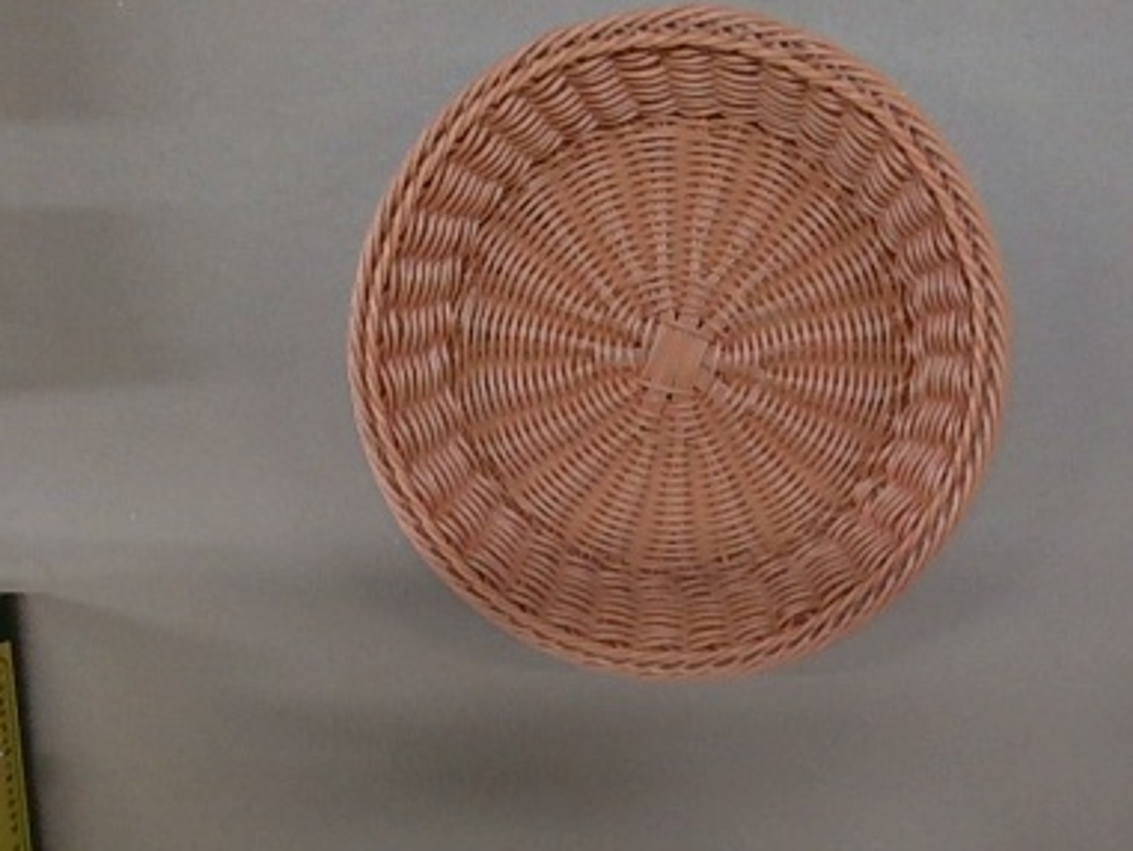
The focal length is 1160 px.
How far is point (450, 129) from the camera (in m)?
0.491
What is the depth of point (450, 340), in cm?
55.4
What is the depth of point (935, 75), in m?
0.532
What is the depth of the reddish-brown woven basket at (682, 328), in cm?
50.5
